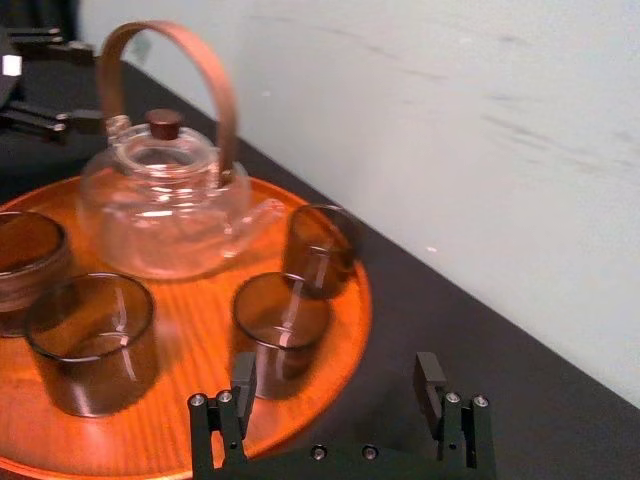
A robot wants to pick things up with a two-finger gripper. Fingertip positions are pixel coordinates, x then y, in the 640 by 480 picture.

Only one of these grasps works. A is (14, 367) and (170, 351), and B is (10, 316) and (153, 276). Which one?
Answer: A

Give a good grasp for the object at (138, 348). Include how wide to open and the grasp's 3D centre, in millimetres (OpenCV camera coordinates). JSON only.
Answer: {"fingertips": [[10, 369], [172, 325]], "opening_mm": 88, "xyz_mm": [-137, 61, 240]}

